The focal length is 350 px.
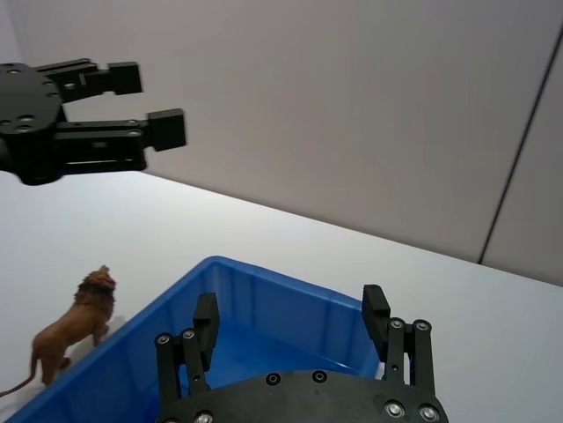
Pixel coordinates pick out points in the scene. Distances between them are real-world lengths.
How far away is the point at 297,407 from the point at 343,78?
1.439 feet

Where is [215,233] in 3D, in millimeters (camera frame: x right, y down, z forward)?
(-96, 33, 516)

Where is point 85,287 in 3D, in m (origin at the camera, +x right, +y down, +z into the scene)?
(-0.176, 0.069, 0.311)

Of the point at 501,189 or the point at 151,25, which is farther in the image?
the point at 151,25

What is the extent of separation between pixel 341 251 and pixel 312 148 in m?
0.16

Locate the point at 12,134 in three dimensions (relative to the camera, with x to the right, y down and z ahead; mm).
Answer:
(-114, -33, 146)

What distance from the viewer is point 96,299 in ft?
1.01

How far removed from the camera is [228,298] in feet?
1.13

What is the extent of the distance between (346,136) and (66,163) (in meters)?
0.39

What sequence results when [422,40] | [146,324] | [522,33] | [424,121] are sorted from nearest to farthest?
[146,324] → [522,33] → [422,40] → [424,121]

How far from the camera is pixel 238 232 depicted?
521mm

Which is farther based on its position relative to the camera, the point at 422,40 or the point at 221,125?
the point at 221,125

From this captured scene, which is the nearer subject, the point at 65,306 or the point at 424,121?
the point at 65,306

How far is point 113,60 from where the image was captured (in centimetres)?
62.0

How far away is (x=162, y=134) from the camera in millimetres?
177

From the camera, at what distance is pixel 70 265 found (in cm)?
44.8

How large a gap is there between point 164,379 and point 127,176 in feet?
2.02

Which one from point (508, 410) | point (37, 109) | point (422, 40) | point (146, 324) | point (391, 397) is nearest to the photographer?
point (391, 397)

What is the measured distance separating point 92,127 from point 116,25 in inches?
21.37

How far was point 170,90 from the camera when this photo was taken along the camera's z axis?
595mm

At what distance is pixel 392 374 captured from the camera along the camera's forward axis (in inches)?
4.73

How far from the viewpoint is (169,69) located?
0.58 meters

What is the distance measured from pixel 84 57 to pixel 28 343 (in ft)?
1.77
